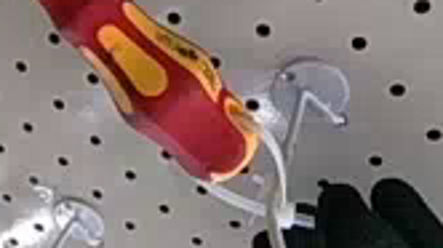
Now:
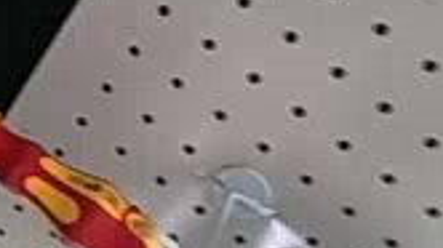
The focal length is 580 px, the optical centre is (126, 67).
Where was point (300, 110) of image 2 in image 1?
[422, 5]
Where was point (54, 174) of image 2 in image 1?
[139, 28]
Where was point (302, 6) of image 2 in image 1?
out of view
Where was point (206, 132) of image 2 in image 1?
[293, 12]
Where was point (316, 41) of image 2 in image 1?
out of view
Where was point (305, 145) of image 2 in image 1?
[413, 49]
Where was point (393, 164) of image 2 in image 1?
out of view
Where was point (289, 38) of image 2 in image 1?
out of view
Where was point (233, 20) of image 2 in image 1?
out of view
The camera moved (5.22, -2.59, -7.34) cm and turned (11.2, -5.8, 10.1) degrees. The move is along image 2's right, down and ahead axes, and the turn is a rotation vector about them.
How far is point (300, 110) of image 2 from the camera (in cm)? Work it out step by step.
Match in image 1: (422, 5)
Lens distortion: small
Without the rotation = (422, 5) rotated by (-11.2, 5.8, -10.1) degrees = (490, 59)
Disparity in x = 490 - 300 = 190 px
Pixels from centre = 490 - 126 = 364 px
Depth = (focal length * move right - pixels from centre * move ahead) / disparity = (580 * 5.22 - 364 * (-7.34)) / 190 = (3027.6 - (-2671.76)) / 190 = 5699.36 / 190 = 30.0 cm
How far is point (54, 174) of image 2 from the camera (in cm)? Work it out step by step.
Match in image 1: (139, 28)
Lens distortion: small
Without the rotation = (139, 28) rotated by (-11.2, 5.8, -10.1) degrees = (201, 135)
Disparity in x = 201 - 54 = 147 px
Pixels from centre = 201 - 126 = 75 px
Depth = (focal length * move right - pixels from centre * move ahead) / disparity = (580 * 5.22 - 75 * (-7.34)) / 147 = (3027.6 - (-550.5)) / 147 = 3578.1 / 147 = 24.3 cm
